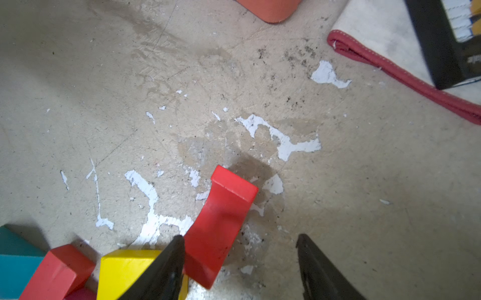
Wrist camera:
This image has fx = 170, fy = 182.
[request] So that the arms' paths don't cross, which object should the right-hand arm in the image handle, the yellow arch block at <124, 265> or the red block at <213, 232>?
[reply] the red block
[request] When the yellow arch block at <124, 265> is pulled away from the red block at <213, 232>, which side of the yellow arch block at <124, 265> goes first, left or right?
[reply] left
